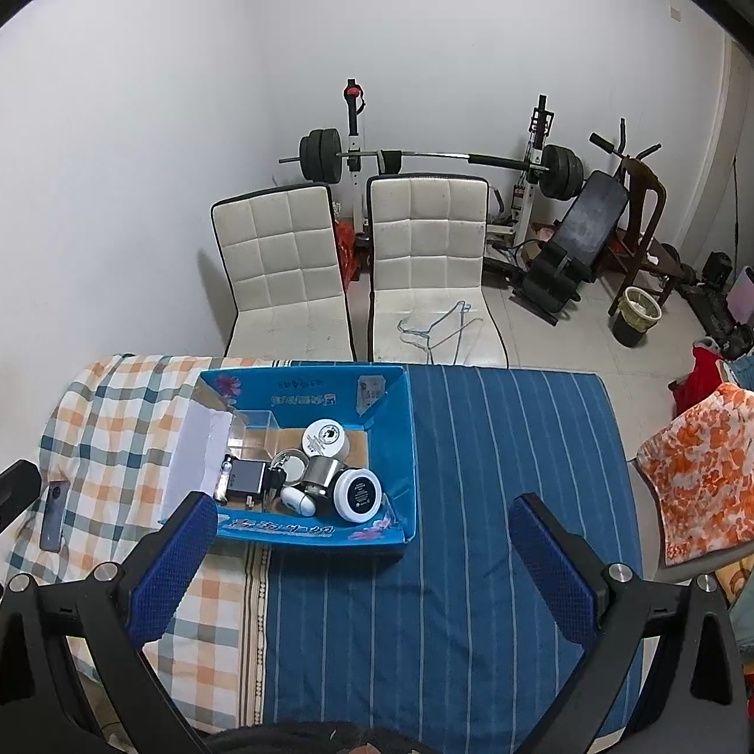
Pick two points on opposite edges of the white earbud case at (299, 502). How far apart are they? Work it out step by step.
Physical size ≈ 5.7 cm
Edge pixels: (281, 491), (315, 512)
Size in the image = √((315 − 281)² + (512 − 491)²) = 40 px
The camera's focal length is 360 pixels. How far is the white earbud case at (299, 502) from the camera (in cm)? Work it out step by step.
Depth = focal length × physical size ÷ size in the image = 360 × 5.7 ÷ 40 = 51.3 cm
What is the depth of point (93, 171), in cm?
56.7
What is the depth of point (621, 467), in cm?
50.1
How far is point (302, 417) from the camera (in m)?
0.574
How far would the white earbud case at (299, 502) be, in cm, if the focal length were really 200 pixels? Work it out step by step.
Depth = focal length × physical size ÷ size in the image = 200 × 5.7 ÷ 40 = 28.5 cm
